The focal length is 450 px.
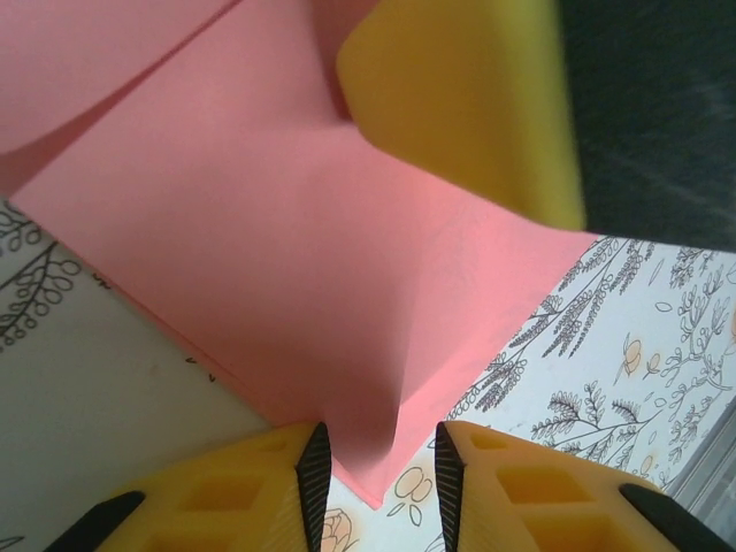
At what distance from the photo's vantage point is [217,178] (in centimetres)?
7.0

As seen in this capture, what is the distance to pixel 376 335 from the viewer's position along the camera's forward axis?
9.5 centimetres

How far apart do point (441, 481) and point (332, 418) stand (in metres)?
0.026

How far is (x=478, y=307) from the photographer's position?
11.0 cm

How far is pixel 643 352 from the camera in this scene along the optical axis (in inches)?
6.53

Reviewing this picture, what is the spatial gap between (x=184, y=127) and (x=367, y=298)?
0.046m

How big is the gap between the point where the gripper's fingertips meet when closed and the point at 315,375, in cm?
2.0

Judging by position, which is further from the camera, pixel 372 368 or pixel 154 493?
pixel 372 368

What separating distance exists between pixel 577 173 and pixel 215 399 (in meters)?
0.068

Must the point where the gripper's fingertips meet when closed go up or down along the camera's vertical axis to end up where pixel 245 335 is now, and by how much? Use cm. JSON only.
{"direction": "up", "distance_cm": 2.4}

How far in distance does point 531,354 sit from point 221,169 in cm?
9.8

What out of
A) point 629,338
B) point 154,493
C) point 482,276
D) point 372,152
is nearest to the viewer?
point 154,493

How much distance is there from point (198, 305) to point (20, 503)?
39mm

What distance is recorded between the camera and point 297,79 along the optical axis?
0.240 feet

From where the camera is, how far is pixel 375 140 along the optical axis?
0.232 feet

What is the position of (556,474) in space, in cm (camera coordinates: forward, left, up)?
(6.9, -2.8, -3.1)

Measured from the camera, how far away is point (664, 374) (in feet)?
0.594

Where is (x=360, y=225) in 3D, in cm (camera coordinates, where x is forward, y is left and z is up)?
(8.6, 0.2, 1.0)

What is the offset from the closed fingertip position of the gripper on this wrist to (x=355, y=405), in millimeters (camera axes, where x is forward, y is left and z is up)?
(3, 5, 7)

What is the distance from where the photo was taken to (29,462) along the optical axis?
0.216 feet

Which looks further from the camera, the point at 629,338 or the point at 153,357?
the point at 629,338

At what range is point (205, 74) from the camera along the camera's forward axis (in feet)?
0.215

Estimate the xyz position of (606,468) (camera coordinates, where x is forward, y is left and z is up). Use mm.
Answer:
(68, -36, -29)

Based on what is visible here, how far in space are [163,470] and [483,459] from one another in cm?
5.1

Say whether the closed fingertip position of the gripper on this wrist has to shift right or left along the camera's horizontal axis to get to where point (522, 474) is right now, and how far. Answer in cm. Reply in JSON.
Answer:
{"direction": "right", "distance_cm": 2.2}

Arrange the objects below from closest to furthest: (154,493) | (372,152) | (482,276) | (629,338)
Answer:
(154,493)
(372,152)
(482,276)
(629,338)

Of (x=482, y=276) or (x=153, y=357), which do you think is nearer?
(x=153, y=357)
